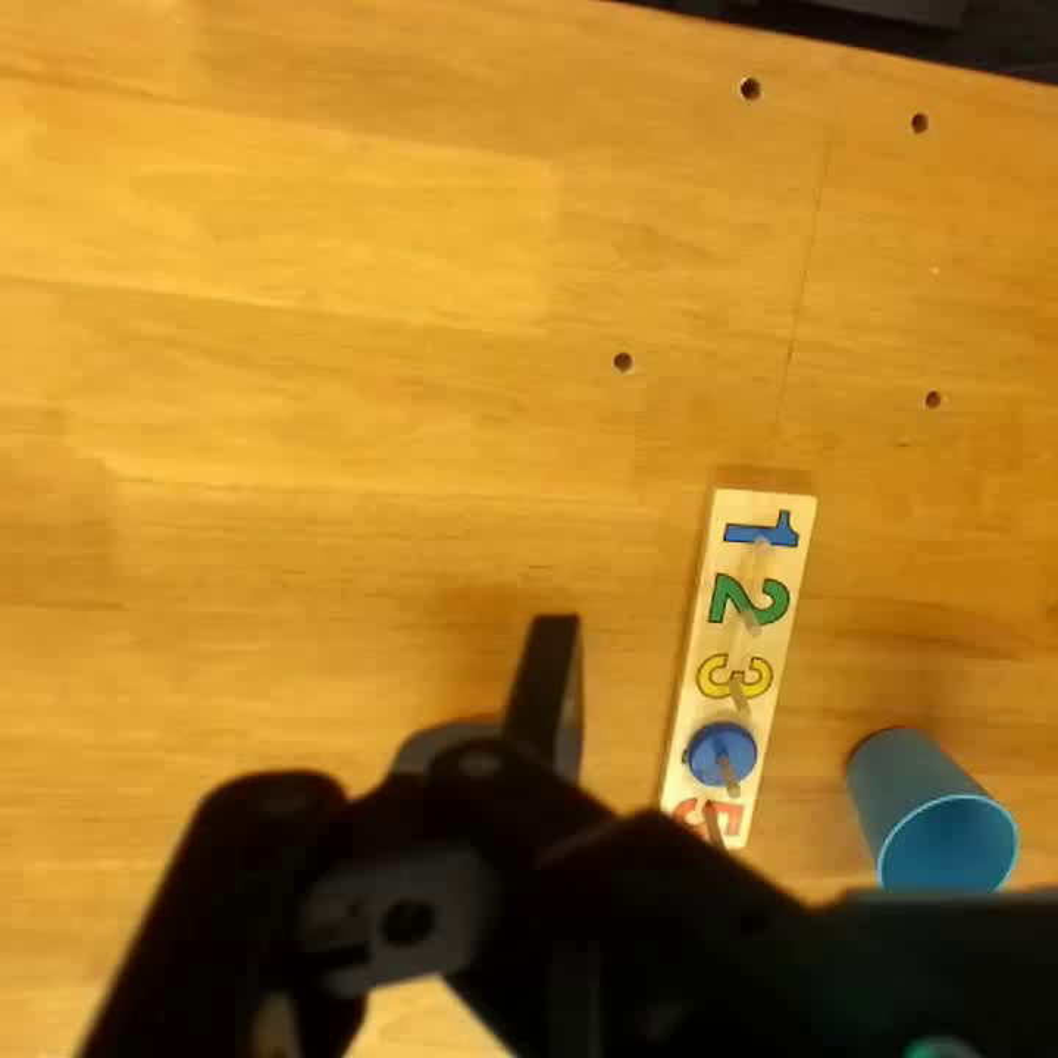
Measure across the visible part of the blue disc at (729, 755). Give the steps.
True span ~ 4.0 cm
Endpoints: (682, 755), (757, 755)
Apparent span = 757 - 682 = 75 px
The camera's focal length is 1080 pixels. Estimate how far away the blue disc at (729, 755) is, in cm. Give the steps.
Distance from the camera = focal length * true span / apparent span = 1080 * 4.0 / 75 = 57.6 cm
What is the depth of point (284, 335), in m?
0.48
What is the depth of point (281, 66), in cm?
44.7
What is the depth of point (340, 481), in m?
0.51
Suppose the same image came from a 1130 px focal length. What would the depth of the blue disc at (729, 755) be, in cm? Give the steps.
Distance from the camera = focal length * true span / apparent span = 1130 * 4.0 / 75 = 60.3 cm
